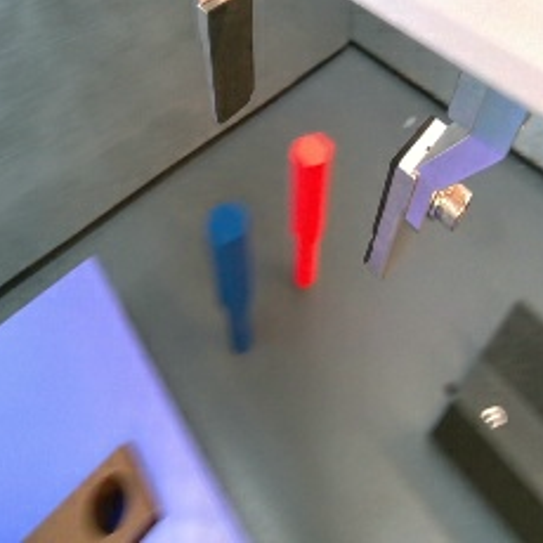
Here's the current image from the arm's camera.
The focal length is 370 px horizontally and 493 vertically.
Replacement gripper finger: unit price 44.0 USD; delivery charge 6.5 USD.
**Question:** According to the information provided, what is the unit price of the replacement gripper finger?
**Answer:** 44.0 USD

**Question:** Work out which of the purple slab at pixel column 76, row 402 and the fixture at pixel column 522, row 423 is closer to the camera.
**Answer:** the purple slab

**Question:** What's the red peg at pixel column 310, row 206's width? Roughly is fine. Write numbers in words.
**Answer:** two centimetres

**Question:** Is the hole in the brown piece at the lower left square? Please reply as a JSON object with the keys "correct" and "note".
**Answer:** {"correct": false, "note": "The hole in the brown piece is round, not square."}

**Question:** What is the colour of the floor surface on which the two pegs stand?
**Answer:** Dark grey

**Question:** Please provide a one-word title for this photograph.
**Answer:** Pegs

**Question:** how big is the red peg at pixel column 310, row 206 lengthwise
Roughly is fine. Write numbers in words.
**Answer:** ten centimetres

